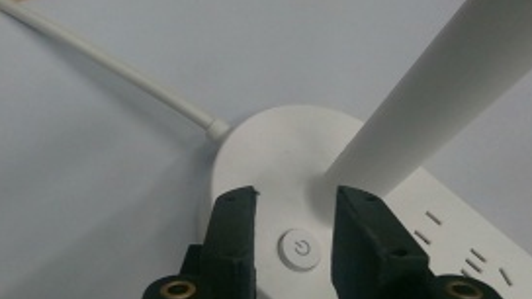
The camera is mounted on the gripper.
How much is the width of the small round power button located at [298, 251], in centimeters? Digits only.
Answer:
1.6
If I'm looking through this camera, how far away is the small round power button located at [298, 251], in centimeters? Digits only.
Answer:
15.2
